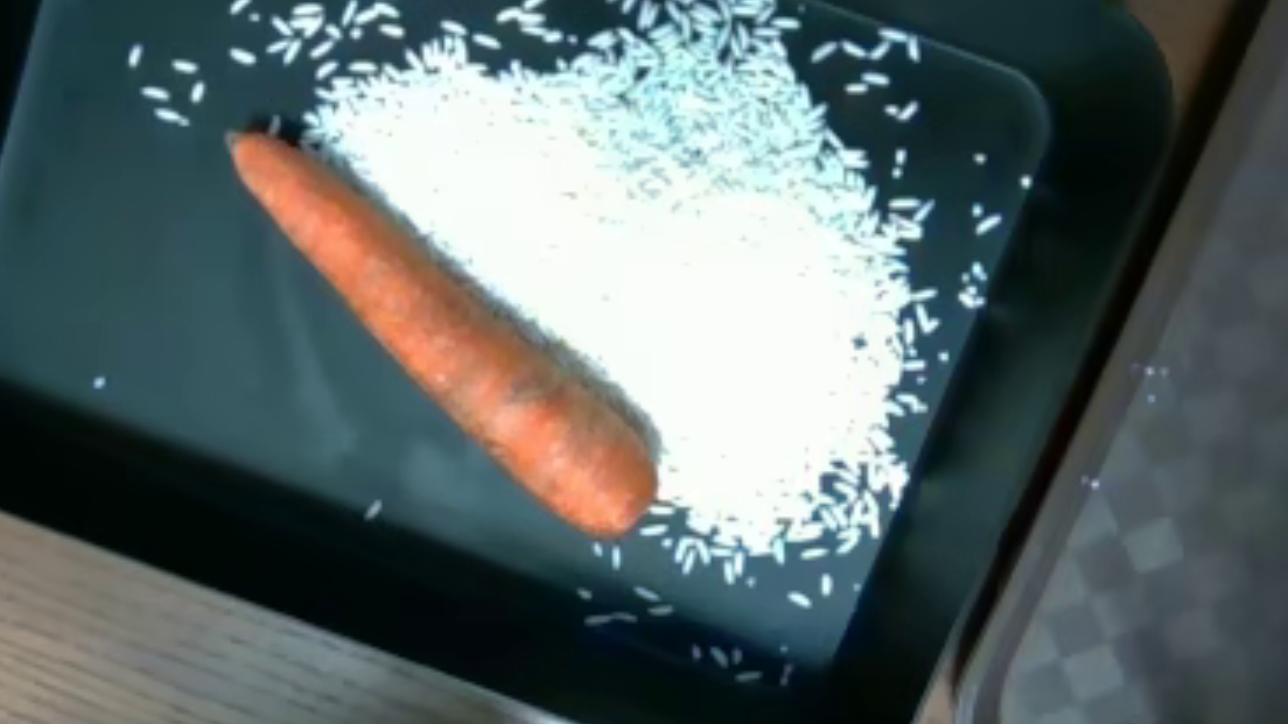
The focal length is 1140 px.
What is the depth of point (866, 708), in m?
0.28
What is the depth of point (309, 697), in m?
0.31
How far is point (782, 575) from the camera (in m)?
0.29
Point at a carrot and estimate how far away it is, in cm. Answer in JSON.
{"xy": [554, 431], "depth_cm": 26.7}
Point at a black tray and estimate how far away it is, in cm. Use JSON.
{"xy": [57, 456], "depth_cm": 30.3}
